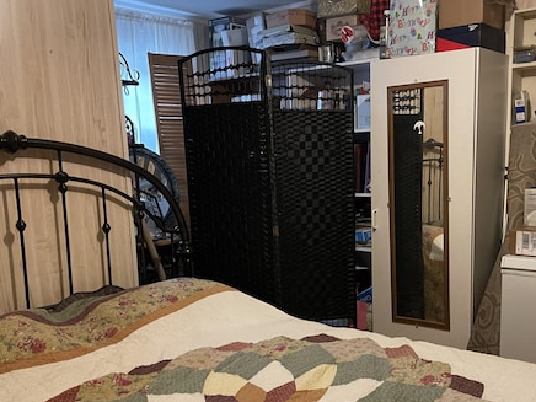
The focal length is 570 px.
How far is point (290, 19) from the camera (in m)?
3.645
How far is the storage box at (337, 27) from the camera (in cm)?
353.3
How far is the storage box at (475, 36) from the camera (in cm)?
295.5
